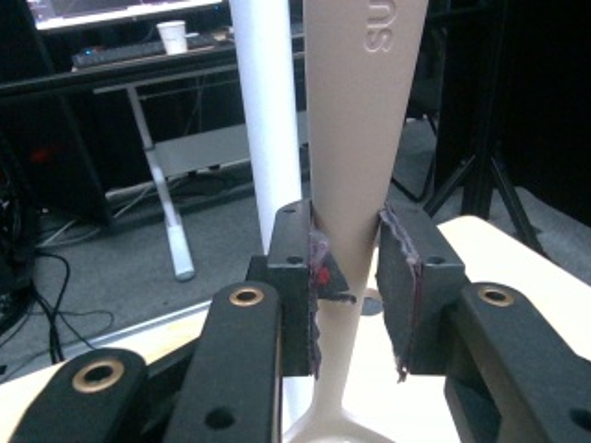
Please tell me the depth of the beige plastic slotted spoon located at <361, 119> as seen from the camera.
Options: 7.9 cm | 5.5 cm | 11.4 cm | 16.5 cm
7.9 cm
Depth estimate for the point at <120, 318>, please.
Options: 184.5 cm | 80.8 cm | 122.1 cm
122.1 cm
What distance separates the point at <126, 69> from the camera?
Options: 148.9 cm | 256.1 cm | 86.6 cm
86.6 cm
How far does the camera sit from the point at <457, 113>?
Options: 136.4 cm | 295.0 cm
136.4 cm
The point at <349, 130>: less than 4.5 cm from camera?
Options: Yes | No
No
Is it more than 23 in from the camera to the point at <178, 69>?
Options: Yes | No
Yes
